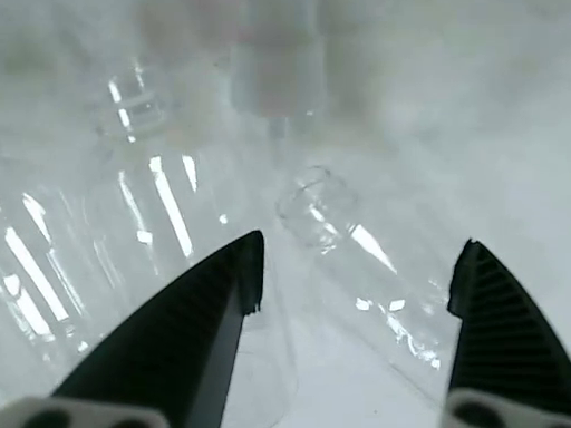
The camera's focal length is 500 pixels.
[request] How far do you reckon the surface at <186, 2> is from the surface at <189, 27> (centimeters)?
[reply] Roughly 0.6 cm in a straight line.
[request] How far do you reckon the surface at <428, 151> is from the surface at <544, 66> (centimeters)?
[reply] Roughly 4.1 cm in a straight line.
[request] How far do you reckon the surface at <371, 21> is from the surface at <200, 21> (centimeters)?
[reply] Roughly 4.5 cm in a straight line.
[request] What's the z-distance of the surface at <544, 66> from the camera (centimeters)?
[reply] Around 14.7 cm.
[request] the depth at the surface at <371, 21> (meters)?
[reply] It's roughly 0.134 m from the lens.
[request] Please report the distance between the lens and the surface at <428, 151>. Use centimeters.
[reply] 15.8 cm.
